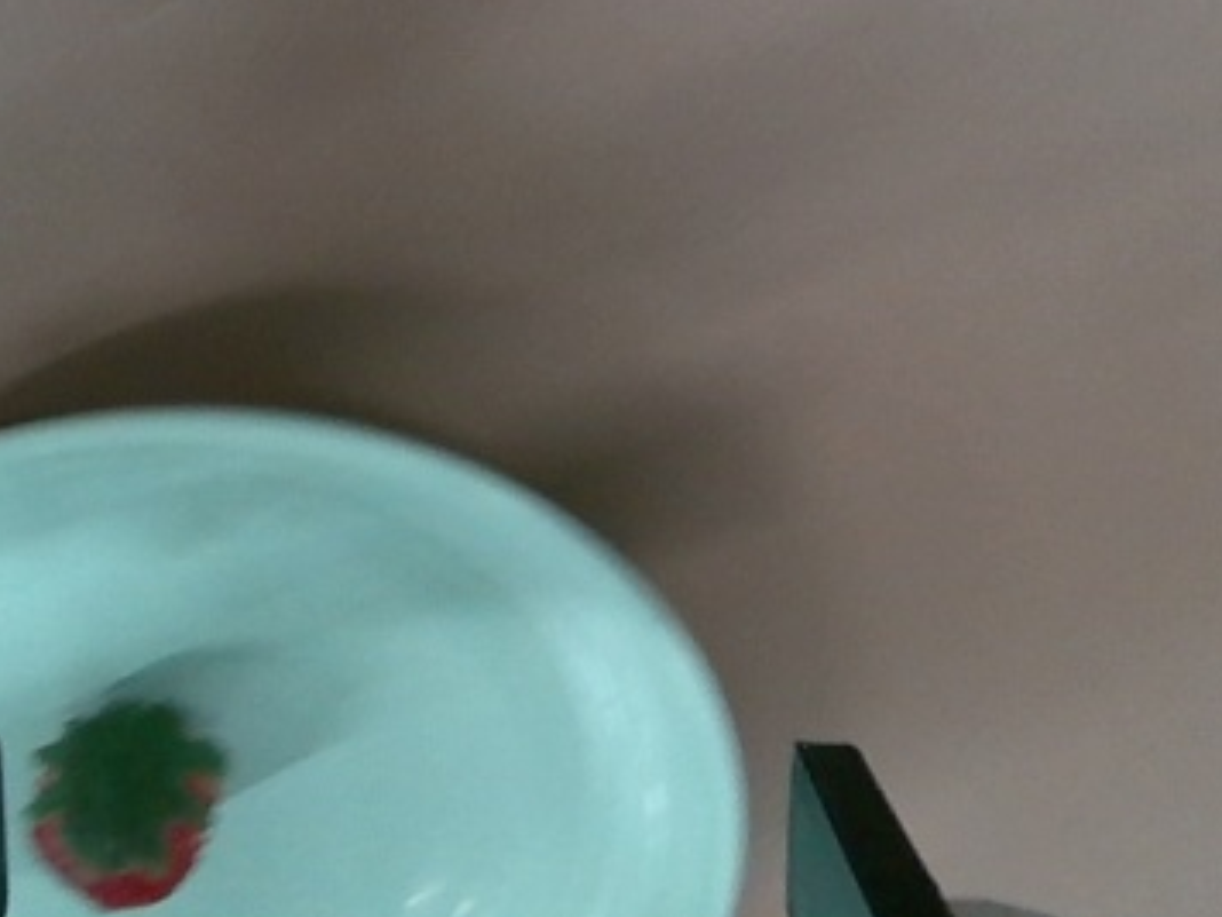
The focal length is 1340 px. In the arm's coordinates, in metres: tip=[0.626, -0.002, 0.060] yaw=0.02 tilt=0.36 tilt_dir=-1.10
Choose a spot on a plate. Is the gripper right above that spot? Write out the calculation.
Plate: at (441, 771)
Spot straight below the gripper: (361, 512)
Gap right in the image: about 0.011 m
Gap up in the image: about -0.061 m
Image right, in the arm's axes = (cos(yaw), sin(yaw)) = (cos(0.02), sin(0.02)) = (1.000, 0.020)
Image up, in the arm's axes = (-sin(yaw), cos(yaw)) = (-0.020, 1.000)
Move = gap right * image right + gap up * image up = 0.011 * (1.000, 0.020) + (-0.061) * (-0.020, 1.000) = (0.012, -0.061) m
Goal = tip + move = (0.626, -0.002) + (0.012, -0.061) = (0.638, -0.063) m
Distance to move = sqrt(0.012^2 + (-0.061)^2) = 0.062 m
Lined up (within 0.02 m)? 0.062 >= 0.02, so no
